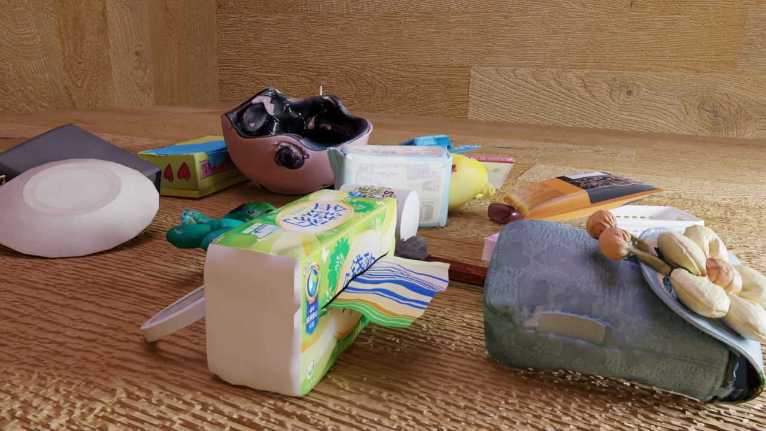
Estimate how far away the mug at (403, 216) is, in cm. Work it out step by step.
Endpoints: (347, 183), (407, 239)
Physical size ≈ 10.4 cm
Size in pixels = √((407 - 347)² + (239 - 183)²) = 82 px
Focal length ≈ 550 px
Depth = focal length · physical size / size in pixels = 550 · 10.4 / 82 = 69.8 cm
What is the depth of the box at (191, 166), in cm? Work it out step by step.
Endpoints: (136, 153), (245, 179)
Physical size ≈ 20.2 cm
Size in pixels = √((245 - 136)² + (179 - 153)²) = 112 px
Depth = focal length · physical size / size in pixels = 550 · 20.2 / 112 = 99.2 cm
